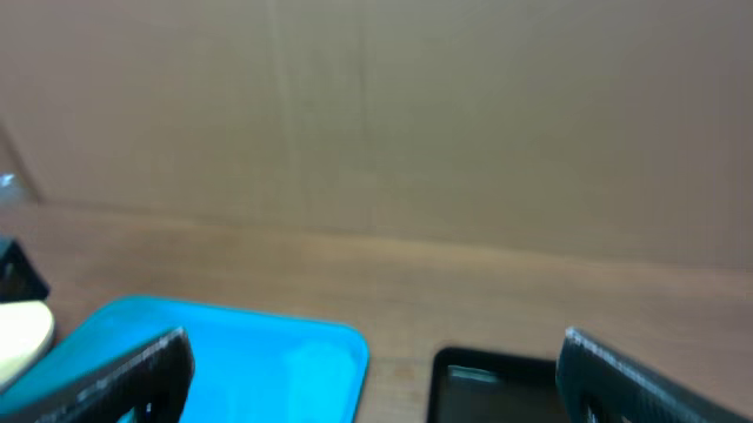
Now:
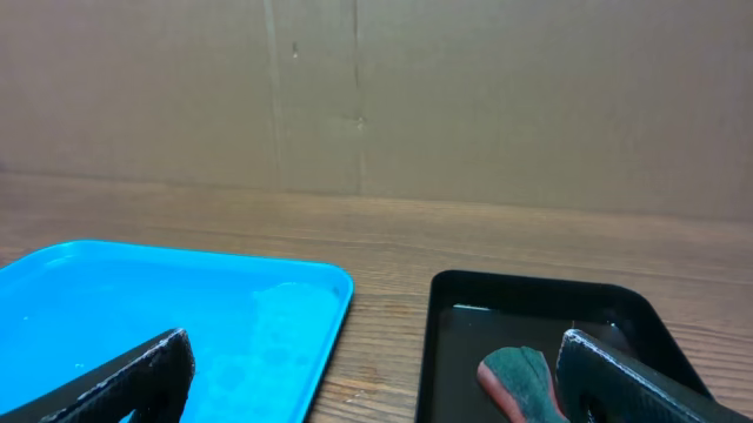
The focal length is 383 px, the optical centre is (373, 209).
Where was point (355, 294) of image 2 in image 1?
[370, 358]
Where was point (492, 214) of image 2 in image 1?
[494, 260]
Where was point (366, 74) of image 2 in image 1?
[377, 134]
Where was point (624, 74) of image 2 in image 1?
[620, 140]
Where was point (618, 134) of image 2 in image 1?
[613, 191]
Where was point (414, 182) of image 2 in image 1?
[423, 226]
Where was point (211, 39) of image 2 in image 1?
[232, 99]
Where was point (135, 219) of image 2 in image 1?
[176, 265]
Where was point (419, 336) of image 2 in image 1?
[423, 404]
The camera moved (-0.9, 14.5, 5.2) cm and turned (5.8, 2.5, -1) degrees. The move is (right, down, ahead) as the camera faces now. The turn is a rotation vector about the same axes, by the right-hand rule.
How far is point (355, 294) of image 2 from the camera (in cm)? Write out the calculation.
In image 1: (370, 358)
Lens distortion: small
Corrected for the turn = (370, 358) rotated by (-5.8, -2.5, 1) degrees = (350, 405)
Shift in y = 405 - 294 = 111 px
Pixels from centre = 405 - 209 = 196 px
Depth = (focal length * move down - pixels from centre * move ahead) / shift = (383 * 14.5 - 196 * 5.2) / 111 = (5553.5 - 1019.2) / 111 = 4534.3 / 111 = 40.8 cm
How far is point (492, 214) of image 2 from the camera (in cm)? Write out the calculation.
In image 1: (494, 260)
Lens distortion: small
Corrected for the turn = (494, 260) rotated by (-5.8, -2.5, 1) degrees = (477, 301)
Shift in y = 301 - 214 = 87 px
Pixels from centre = 301 - 209 = 92 px
Depth = (focal length * move down - pixels from centre * move ahead) / shift = (383 * 14.5 - 92 * 5.2) / 87 = (5553.5 - 478.4) / 87 = 5075.1 / 87 = 58.3 cm
